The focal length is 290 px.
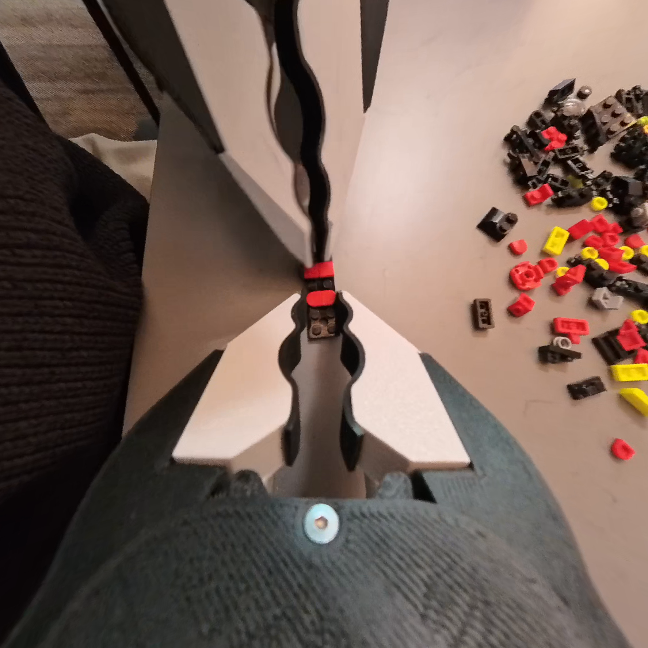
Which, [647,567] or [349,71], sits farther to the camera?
[647,567]

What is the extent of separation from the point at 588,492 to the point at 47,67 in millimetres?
1775

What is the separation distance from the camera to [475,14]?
0.701ft

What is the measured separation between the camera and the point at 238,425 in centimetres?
7.1

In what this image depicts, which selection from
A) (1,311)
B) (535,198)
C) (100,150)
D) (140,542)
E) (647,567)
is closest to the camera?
(140,542)

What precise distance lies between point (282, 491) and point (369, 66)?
0.18 meters

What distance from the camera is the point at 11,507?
0.10m

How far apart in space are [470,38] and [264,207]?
220 millimetres

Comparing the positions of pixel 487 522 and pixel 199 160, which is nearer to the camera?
pixel 487 522

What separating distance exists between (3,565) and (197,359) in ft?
0.32

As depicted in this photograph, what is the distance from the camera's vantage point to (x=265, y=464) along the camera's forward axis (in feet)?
0.23

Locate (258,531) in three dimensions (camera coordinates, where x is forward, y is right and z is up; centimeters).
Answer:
(4.9, -1.1, -3.4)

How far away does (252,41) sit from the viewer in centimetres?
8.9

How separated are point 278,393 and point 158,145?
0.18 meters

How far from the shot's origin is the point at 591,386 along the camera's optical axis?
14.8cm

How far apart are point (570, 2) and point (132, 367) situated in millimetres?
393

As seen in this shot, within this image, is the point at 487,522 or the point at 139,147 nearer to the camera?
the point at 487,522

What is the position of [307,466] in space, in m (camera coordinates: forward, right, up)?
(0.140, -0.008, -0.068)

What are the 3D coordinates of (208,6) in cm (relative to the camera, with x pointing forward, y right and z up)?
(8.1, -3.3, 8.9)

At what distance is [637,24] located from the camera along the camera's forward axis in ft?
0.71

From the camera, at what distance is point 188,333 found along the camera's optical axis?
0.15m

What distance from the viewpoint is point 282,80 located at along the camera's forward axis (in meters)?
0.14

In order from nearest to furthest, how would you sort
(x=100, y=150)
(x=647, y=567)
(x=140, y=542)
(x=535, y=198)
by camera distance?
(x=140, y=542) < (x=647, y=567) < (x=535, y=198) < (x=100, y=150)
